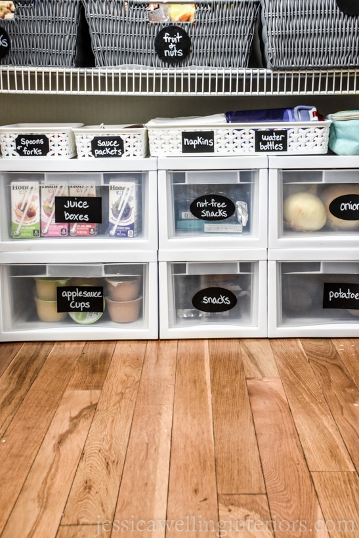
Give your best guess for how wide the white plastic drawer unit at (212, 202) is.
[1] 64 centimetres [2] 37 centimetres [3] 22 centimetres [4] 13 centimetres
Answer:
3
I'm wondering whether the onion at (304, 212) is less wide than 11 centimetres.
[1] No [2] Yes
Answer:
2
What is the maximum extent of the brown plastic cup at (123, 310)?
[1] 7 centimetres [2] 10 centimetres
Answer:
1
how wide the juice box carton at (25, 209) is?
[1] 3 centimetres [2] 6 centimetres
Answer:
2
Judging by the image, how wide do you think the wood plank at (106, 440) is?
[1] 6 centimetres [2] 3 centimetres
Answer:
1
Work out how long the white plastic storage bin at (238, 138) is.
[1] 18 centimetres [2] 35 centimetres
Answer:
2
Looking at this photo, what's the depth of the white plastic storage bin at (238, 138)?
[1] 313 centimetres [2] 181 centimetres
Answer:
2
